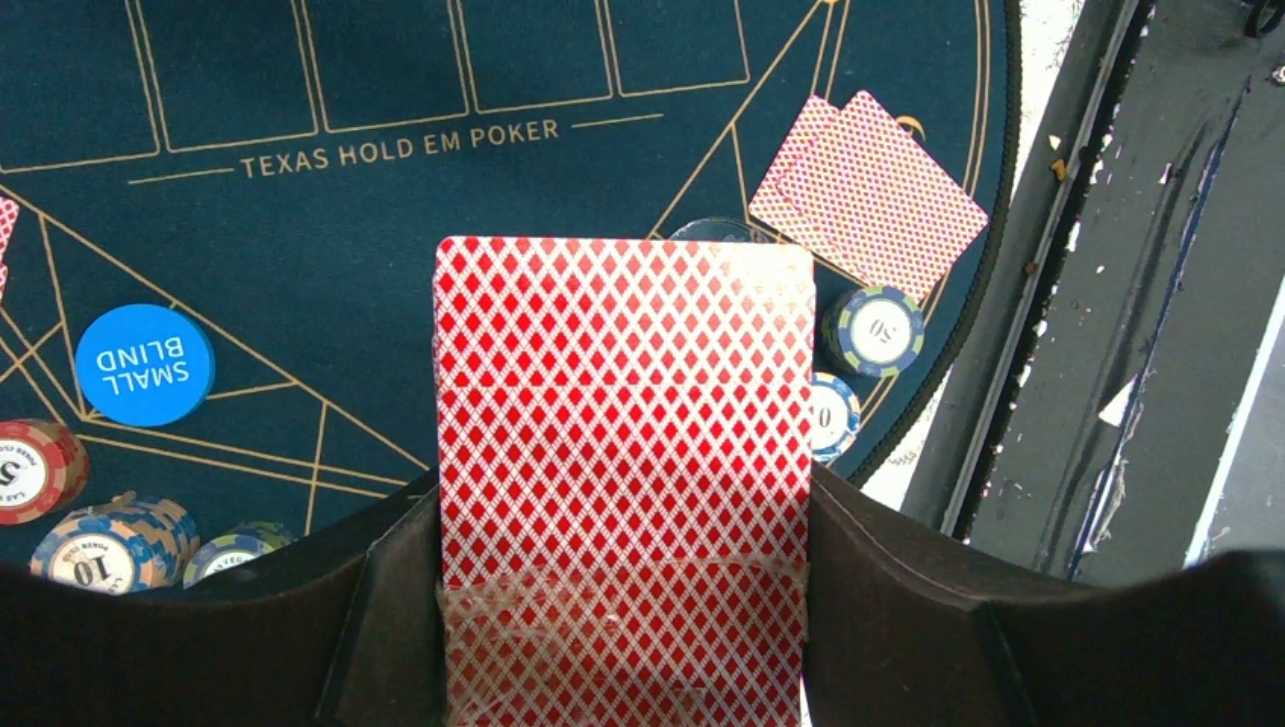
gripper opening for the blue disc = 5 cm
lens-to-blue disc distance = 26 cm
